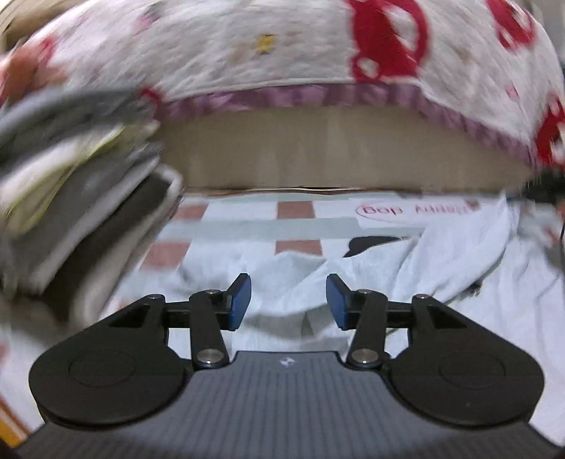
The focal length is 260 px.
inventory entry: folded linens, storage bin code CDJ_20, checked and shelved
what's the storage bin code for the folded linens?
The storage bin code is CDJ_20.

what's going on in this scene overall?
A black two-fingered gripper is held over a bed with rumpled white fabric lying on it. Folded cloth in greys and other muted colours is stacked on the left. Behind it is a beige panel with a white cover with red patterns and a purple frilly edge draped over the top.

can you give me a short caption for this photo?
A black gripper reaches over a bed with crumpled white fabric and a stack of folded cloth to the left.

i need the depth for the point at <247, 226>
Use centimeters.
39.3cm.

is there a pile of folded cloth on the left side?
Yes, there's a stack of folded fabric on the left.

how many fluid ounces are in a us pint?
16 fluid ounces

